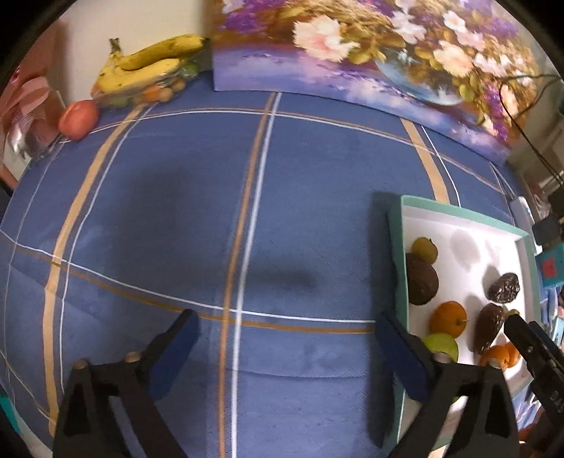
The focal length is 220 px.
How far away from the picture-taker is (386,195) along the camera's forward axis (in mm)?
196

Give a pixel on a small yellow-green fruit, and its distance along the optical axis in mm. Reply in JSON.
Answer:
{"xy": [425, 249], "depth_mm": 156}

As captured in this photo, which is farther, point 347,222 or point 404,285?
point 347,222

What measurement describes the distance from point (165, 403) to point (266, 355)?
0.096 m

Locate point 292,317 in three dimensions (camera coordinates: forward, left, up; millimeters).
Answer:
(153, -5, -51)

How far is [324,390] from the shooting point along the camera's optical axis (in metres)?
0.134

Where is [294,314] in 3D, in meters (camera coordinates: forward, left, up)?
(0.154, -0.007, -0.049)

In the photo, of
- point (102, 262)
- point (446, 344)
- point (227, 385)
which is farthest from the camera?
point (102, 262)

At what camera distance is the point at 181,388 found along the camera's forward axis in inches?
4.93

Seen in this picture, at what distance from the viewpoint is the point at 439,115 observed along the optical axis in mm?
239

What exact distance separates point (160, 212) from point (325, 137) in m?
0.190

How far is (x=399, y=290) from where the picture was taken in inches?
5.98

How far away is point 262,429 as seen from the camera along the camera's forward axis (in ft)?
0.391

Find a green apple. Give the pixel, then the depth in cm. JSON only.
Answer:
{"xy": [441, 345], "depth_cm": 10.6}

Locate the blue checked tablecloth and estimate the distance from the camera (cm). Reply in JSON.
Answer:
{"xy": [282, 211], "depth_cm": 18.1}

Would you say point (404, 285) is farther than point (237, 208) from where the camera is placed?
No

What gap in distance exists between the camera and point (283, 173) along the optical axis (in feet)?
0.640

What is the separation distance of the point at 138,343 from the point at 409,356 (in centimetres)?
18.4

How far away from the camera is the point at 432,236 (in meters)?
0.183

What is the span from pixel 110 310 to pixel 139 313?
35 mm

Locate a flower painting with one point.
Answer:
[370,60]

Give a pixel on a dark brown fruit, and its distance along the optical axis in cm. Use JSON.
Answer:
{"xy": [421, 284], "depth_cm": 13.6}

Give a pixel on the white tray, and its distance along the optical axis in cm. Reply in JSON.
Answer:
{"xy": [397, 247], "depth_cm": 16.1}
